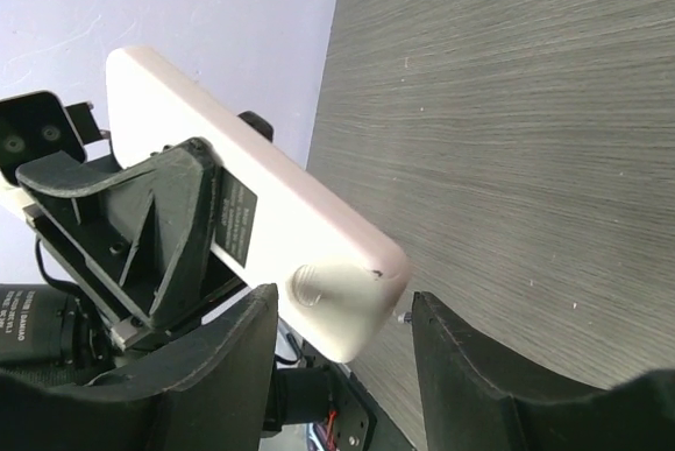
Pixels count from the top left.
Looking at the gripper, is the dark label @ [237, 208] off to its left or its right? Tell me briefly.
Left, that's it.
Forward distance along the tool axis, fingertips to the dark label @ [237, 208], in cm? Answer in a sentence.
I'd say 2.3 cm.
